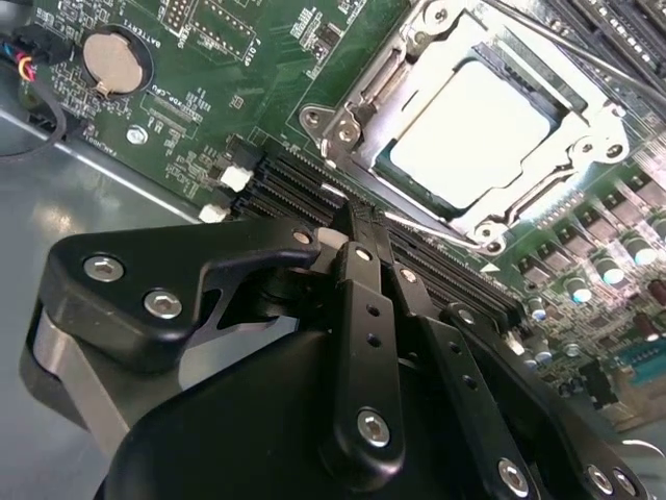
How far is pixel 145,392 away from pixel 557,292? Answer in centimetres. About 18.3 centimetres
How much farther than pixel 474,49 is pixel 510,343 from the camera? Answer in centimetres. About 6.3 centimetres
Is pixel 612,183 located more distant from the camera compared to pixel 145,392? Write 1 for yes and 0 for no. 1
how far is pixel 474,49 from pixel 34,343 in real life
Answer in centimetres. About 13.6 centimetres
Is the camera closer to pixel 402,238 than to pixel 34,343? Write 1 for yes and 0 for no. 0
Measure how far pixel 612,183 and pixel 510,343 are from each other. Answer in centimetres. About 8.0 centimetres
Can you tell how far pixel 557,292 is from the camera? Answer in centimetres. About 19.0 centimetres
